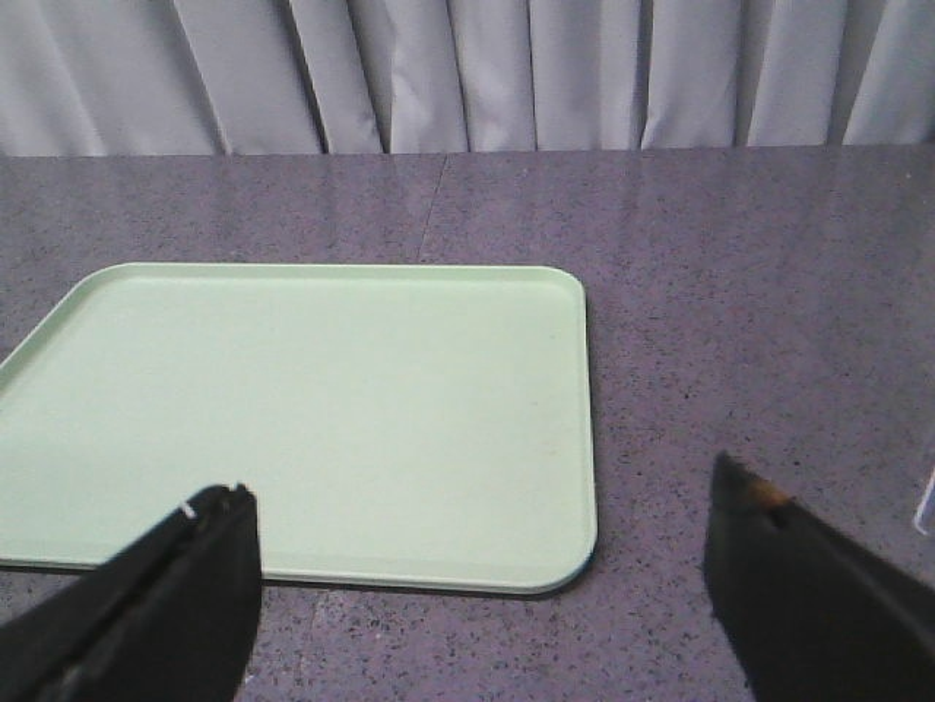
Figure out the distance from the fingertips to the tray located at column 398, row 408. Report lengths in cm.
The gap between the jaw tips and the tray located at column 398, row 408 is about 31.5 centimetres.
